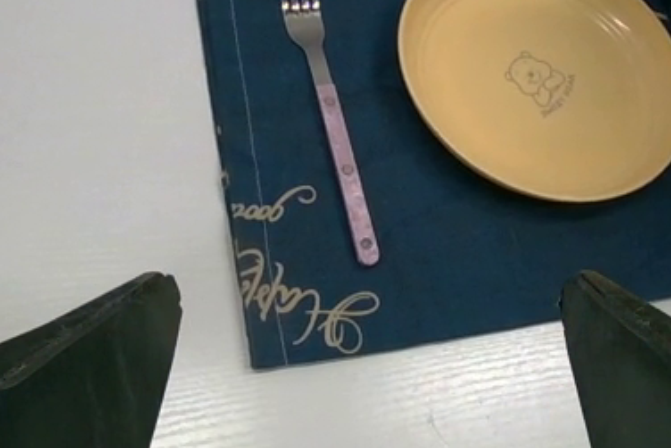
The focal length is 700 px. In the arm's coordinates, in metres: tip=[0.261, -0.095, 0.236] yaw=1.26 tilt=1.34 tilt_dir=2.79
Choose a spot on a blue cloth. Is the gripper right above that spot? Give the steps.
Blue cloth: at (477, 257)
Spot straight below the gripper: (294, 430)
Offset right in the image ≈ 0.100 m
Offset up in the image ≈ 0.099 m
Image right, in the arm's axes = (cos(yaw), sin(yaw)) = (cos(1.26), sin(1.26)) = (0.306, 0.952)
Image up, in the arm's axes = (-sin(yaw), cos(yaw)) = (-0.952, 0.306)
Move = offset right × image right + offset up × image up = 0.100 × (0.306, 0.952) + 0.099 × (-0.952, 0.306) = (-0.064, 0.125) m
New position = tip + move = (0.261, -0.095) + (-0.064, 0.125) = (0.197, 0.030) m
Distance to move = √((-0.064)² + 0.125²) = 0.140 m
Lined up (within 0.02 m)? 0.140 ≥ 0.02, so no
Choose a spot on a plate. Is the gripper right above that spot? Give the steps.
Plate: at (545, 74)
Spot straight below the gripper: (294, 430)
Offset right in the image ≈ 0.153 m
Offset up in the image ≈ 0.233 m
Image right, in the arm's axes = (cos(yaw), sin(yaw)) = (cos(1.26), sin(1.26)) = (0.306, 0.952)
Image up, in the arm's axes = (-sin(yaw), cos(yaw)) = (-0.952, 0.306)
Move = offset right × image right + offset up × image up = 0.153 × (0.306, 0.952) + 0.233 × (-0.952, 0.306) = (-0.175, 0.217) m
New position = tip + move = (0.261, -0.095) + (-0.175, 0.217) = (0.086, 0.122) m
Distance to move = √((-0.175)² + 0.217²) = 0.279 m
Lined up (within 0.02 m)? 0.279 ≥ 0.02, so no
